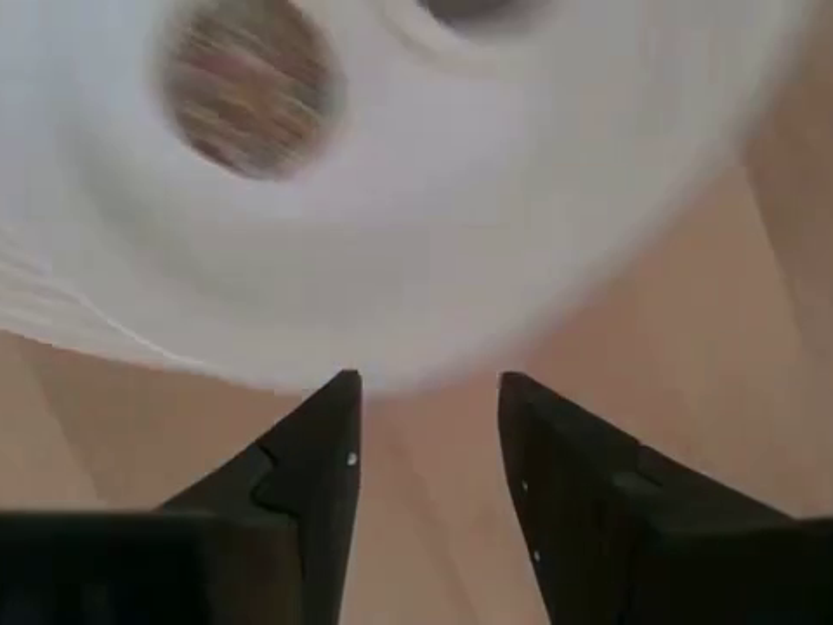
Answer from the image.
Input: Shift needed to aim at the white plate near <518, 150>, excluding any forward motion? Use millimeters. A rough figure will do.
Output: 31 right, 40 up
Input: Would the hand remain short of the white plate near <518, 150> following a 40 mm forward move along its axis? Write 1 for yes and 0 for no.
Output: 1
